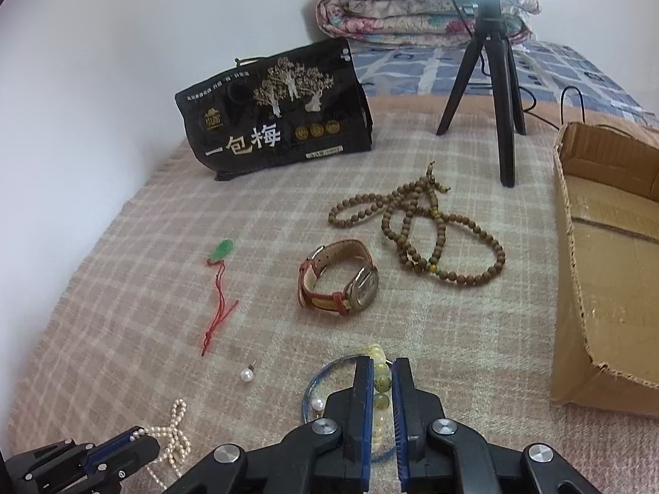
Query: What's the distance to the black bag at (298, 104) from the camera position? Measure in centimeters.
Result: 32.0 centimeters
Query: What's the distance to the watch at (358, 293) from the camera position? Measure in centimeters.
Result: 21.2 centimeters
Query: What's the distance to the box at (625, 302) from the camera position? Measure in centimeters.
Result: 17.9 centimeters
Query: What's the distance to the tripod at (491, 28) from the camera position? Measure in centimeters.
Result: 21.8 centimeters
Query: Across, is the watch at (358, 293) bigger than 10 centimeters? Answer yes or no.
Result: no
